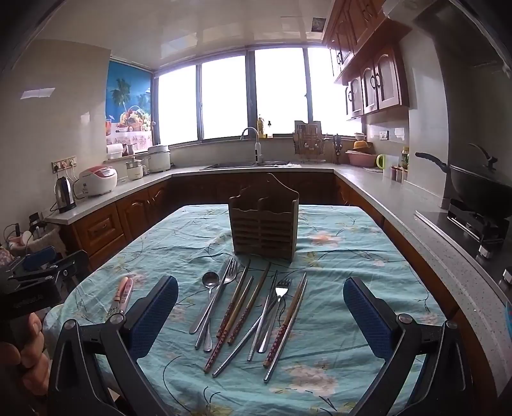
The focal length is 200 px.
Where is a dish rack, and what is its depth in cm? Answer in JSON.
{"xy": [264, 214], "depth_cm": 41.3}
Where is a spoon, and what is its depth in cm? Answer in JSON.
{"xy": [210, 277], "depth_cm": 37.5}
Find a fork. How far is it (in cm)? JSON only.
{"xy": [283, 285], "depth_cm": 35.9}
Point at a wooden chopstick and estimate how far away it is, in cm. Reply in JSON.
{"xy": [280, 335], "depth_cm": 25.0}
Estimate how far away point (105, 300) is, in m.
0.29
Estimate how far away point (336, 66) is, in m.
1.37
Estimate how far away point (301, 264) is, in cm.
42.3
